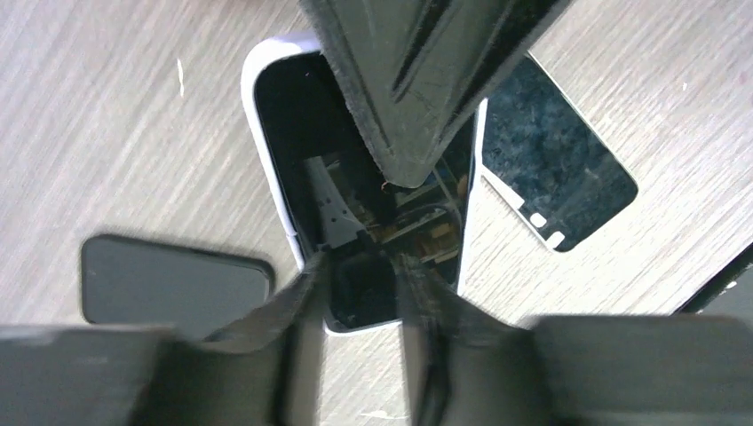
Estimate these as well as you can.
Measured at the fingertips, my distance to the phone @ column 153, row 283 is 21.9 centimeters.
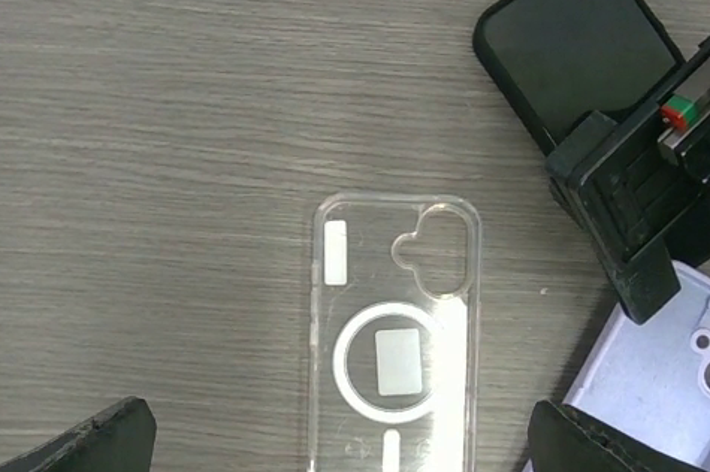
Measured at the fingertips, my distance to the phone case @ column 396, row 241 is 16.2 centimeters.
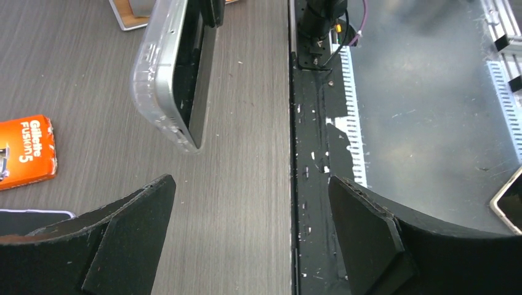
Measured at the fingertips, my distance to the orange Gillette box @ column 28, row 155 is 41.9 centimeters.
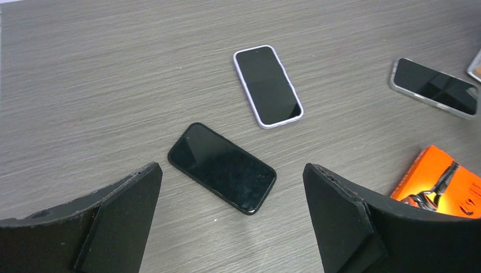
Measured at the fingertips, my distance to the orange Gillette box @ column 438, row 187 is 35.4 centimeters.
